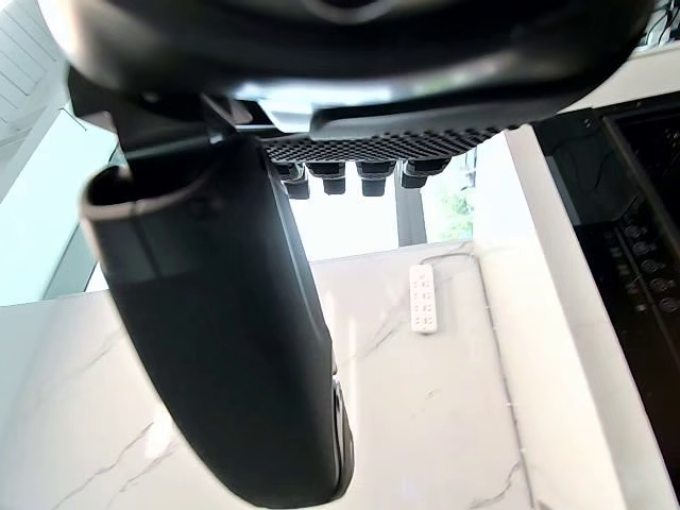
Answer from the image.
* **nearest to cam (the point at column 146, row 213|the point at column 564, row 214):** the point at column 146, row 213
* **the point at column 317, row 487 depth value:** 7.1 cm
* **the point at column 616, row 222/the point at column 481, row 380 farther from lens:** the point at column 481, row 380
